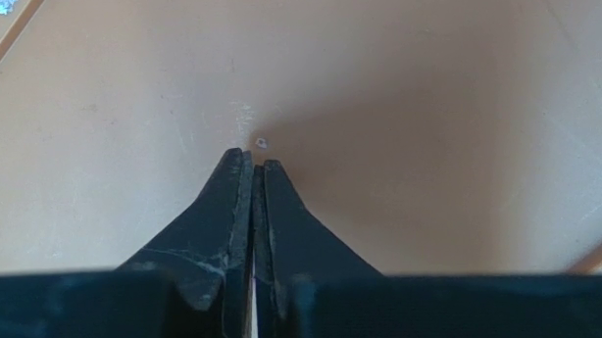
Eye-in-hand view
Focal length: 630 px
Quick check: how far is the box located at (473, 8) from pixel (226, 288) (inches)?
It comes to 3.5 inches.

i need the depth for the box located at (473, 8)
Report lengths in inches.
Estimated at 5.3 inches.

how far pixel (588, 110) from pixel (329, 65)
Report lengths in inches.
It's about 2.2 inches.

